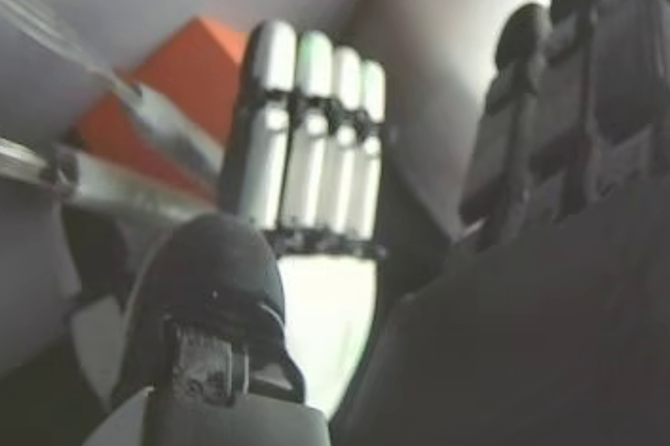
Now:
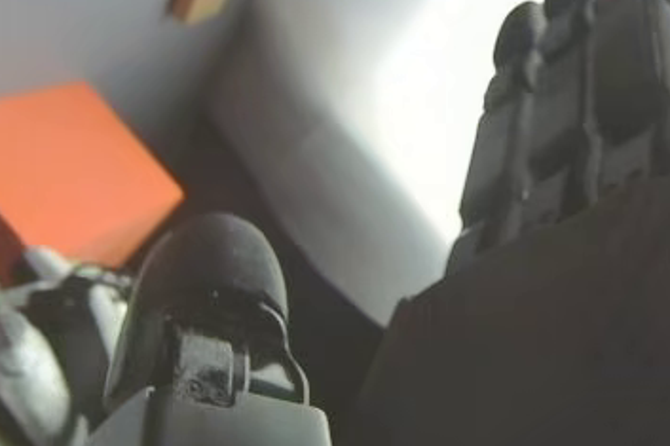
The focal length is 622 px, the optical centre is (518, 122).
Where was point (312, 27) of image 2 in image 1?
out of view
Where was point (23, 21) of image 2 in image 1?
out of view
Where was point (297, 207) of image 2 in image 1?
[420, 166]
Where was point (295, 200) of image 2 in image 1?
[419, 159]
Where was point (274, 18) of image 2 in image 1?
out of view
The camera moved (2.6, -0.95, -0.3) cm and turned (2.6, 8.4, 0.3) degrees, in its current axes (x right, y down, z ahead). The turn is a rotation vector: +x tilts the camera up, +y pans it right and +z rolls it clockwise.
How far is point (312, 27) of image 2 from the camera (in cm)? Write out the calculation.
Same point in image 1: out of view, so can't triangulate
Estimated depth ≈ 49.3 cm
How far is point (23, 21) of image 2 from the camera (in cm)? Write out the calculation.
Same point in image 1: out of view, so can't triangulate
Estimated depth ≈ 31.7 cm
